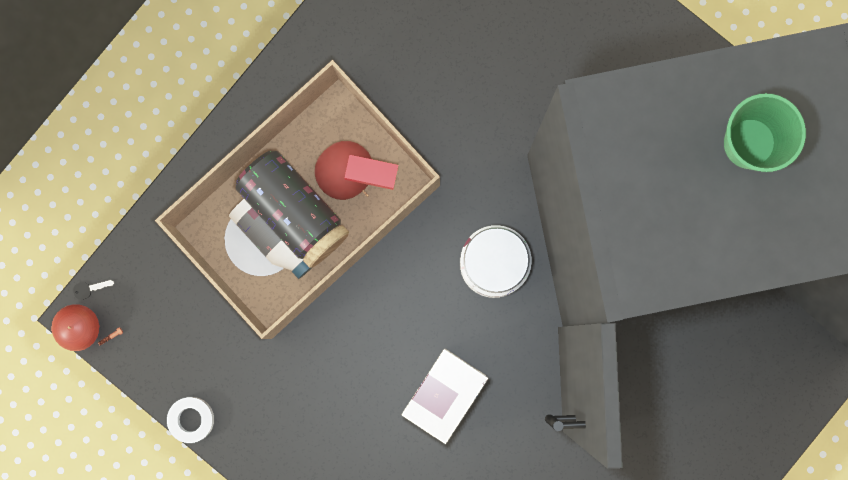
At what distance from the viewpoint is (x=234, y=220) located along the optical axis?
210.3 centimetres

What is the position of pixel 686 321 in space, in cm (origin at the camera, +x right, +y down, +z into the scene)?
(34.5, 10.7, 213.2)

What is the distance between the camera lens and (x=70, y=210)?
9.160 feet

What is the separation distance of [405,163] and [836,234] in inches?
29.30

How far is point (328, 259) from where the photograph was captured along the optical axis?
2141mm

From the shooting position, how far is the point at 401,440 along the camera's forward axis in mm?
2128

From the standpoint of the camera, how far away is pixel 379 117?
2.056 metres

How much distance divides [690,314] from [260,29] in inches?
40.67

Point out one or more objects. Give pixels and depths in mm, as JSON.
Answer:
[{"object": "block", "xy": [371, 172], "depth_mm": 2051}, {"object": "cup", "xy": [764, 133], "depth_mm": 1540}]

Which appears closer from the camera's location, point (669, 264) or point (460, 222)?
point (669, 264)

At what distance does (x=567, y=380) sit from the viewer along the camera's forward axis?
200.0 centimetres

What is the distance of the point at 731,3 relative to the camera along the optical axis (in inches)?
110.09

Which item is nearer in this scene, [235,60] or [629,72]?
[629,72]

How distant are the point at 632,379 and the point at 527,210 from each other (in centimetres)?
26.1

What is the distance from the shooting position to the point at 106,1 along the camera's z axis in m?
2.635

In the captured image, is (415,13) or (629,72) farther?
(415,13)

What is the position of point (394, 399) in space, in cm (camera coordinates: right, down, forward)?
(-3.9, 21.0, 213.2)

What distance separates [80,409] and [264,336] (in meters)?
0.862
